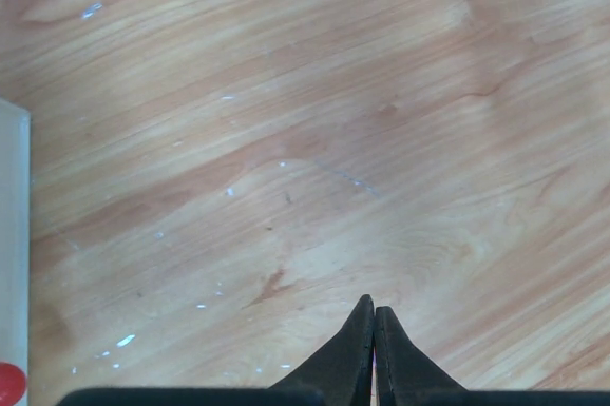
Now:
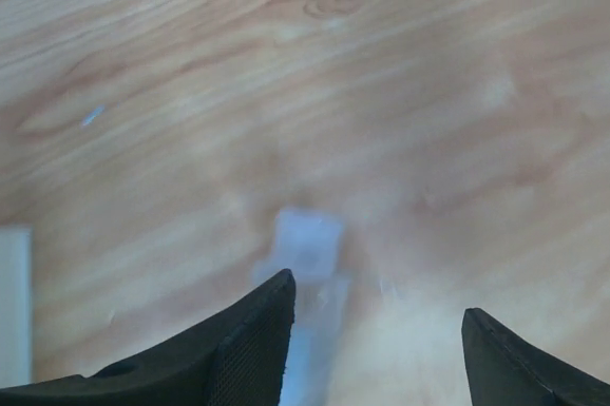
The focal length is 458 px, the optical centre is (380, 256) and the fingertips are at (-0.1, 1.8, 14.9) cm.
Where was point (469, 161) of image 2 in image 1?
[432, 73]
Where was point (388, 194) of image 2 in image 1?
[362, 99]
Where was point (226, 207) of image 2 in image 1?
[216, 104]
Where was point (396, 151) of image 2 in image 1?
[368, 60]
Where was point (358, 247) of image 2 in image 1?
[336, 147]
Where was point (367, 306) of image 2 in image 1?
[345, 204]
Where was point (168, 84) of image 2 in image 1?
out of view
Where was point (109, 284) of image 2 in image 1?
[106, 169]
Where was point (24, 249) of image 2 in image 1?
[26, 123]
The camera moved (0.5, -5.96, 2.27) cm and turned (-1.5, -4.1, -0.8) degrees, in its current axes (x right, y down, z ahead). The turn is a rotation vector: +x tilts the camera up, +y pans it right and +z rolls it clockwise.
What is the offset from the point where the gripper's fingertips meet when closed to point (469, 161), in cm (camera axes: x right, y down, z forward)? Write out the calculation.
Same point in image 1: (432, 73)
Lens distortion: small
With the camera's turn undone = (432, 73) rotated by (1.5, 4.1, 0.8) degrees = (469, 58)
Parallax in y = 58 − 161 = -103 px
Pixels from centre = 58 − 256 = -198 px
Depth = (focal length × move down − pixels from centre × move ahead) / parallax = (458 × (-5.96) − (-198) × 2.27) / (-103) = (-2729.68 − (-449.46)) / (-103) = -2280.22 / (-103) = 22.1 cm
Right of the camera = (x − centre x) × depth / focal length = (469 − 380) × 22.1 / 458 = 4.3 cm
Down from the camera = (y − centre y) × depth / focal length = (161 − 256) × 22.1 / 458 = -4.6 cm
Offset = (right, down, depth) − fingertips = (4.3, -4.6, 22.1) − (-0.1, 1.8, 14.9) = (4.4, -6.4, 7.2) cm
Is that point where the fingertips would close? no
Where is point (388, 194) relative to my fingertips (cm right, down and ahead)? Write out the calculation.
Same point in image 1: (362, 99)
Lens distortion: small
With the camera's turn undone = (362, 99) rotated by (1.5, 4.1, 0.8) degrees = (397, 85)
Parallax in y = 85 − 194 = -109 px
Pixels from centre = 85 − 256 = -171 px
Depth = (focal length × move down − pixels from centre × move ahead) / parallax = (458 × (-5.96) − (-171) × 2.27) / (-109) = (-2729.68 − (-388.17)) / (-109) = -2341.51 / (-109) = 21.5 cm
Right of the camera = (x − centre x) × depth / focal length = (388 − 380) × 21.5 / 458 = 0.4 cm
Down from the camera = (y − centre y) × depth / focal length = (194 − 256) × 21.5 / 458 = -2.9 cm
Offset = (right, down, depth) − fingertips = (0.4, -2.9, 21.5) − (-0.1, 1.8, 14.9) = (0.5, -4.7, 6.6) cm
Is that point where the fingertips would close? no
